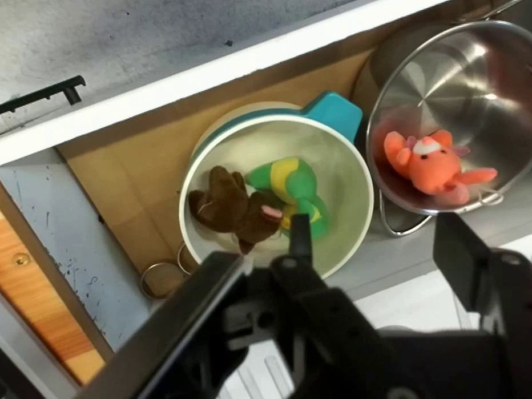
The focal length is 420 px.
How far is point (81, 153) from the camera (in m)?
0.281
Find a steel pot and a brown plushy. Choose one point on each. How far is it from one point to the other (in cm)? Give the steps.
Steel pot: pixel (462, 77), depth ≈ 30.3 cm
Brown plushy: pixel (238, 214), depth ≈ 28.3 cm
Offset across the image ≈ 18.6 cm
Depth offset = 30.3 - 28.3 = 2.0 cm
Total distance = √(offset across the image² + depth offset²) = √(18.6² + 2.0²) = 18.7 cm
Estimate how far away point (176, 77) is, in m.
0.214
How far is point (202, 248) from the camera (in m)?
0.265
